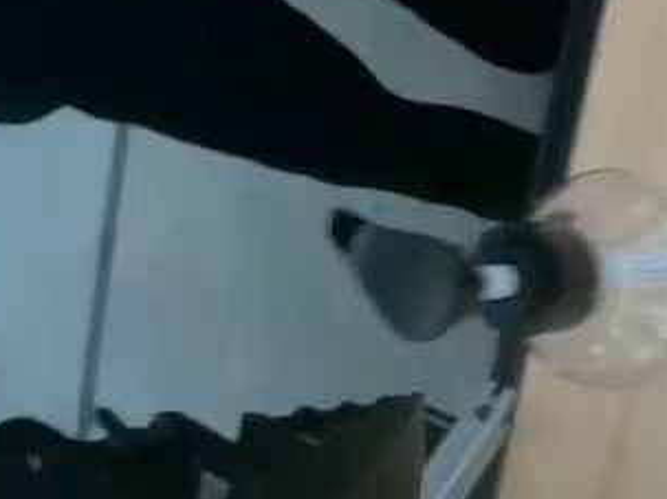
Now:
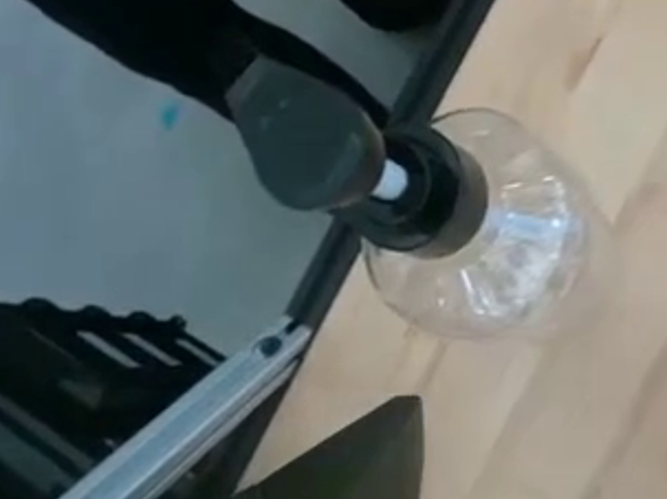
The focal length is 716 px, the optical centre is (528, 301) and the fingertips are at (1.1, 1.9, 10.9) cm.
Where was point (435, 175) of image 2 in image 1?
[535, 267]
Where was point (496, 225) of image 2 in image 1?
[618, 280]
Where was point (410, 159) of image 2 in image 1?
[516, 256]
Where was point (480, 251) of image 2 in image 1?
[615, 306]
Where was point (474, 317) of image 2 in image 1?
[638, 363]
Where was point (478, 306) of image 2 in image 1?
[637, 351]
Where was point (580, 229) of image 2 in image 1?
out of view
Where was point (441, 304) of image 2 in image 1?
[596, 362]
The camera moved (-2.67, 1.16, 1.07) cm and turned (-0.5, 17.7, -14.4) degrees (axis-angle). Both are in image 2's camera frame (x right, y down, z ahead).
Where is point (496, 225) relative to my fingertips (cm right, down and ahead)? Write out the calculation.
In image 1: (618, 280)
Lens distortion: small
Without the rotation = (618, 280) rotated by (0.5, -17.7, 14.4) degrees = (400, 269)
Disparity in x = 400 - 496 = -96 px
Pixels from centre = 400 - 528 = -128 px
Depth = (focal length * move right - pixels from centre * move ahead) / disparity = (716 * (-2.67) - (-128) * 1.07) / (-96) = (-1911.72 - (-136.96)) / (-96) = -1774.76 / (-96) = 18.5 cm
Right of the camera = (x - centre x) * depth / focal length = (496 - 528) * 18.5 / 716 = -0.8 cm
Down from the camera = (y - centre y) * depth / focal length = (225 - 301) * 18.5 / 716 = -2.0 cm
From the fingertips = (right, down, depth) - fingertips = (-0.8, -2.0, 18.5) - (1.1, 1.9, 10.9) = (-1.9, -3.9, 7.6) cm
Between the fingers? no
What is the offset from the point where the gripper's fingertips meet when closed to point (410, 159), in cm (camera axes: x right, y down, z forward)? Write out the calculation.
In image 1: (516, 256)
Lens distortion: small
Without the rotation = (516, 256) rotated by (0.5, -17.7, 14.4) degrees = (302, 217)
Disparity in x = 302 - 410 = -108 px
Pixels from centre = 302 - 528 = -226 px
Depth = (focal length * move right - pixels from centre * move ahead) / disparity = (716 * (-2.67) - (-226) * 1.07) / (-108) = (-1911.72 - (-241.82)) / (-108) = -1669.9 / (-108) = 15.5 cm
Right of the camera = (x - centre x) * depth / focal length = (410 - 528) * 15.5 / 716 = -2.6 cm
Down from the camera = (y - centre y) * depth / focal length = (159 - 301) * 15.5 / 716 = -3.1 cm
From the fingertips = (right, down, depth) - fingertips = (-2.6, -3.1, 15.5) - (1.1, 1.9, 10.9) = (-3.7, -5.0, 4.6) cm
Between the fingers? no
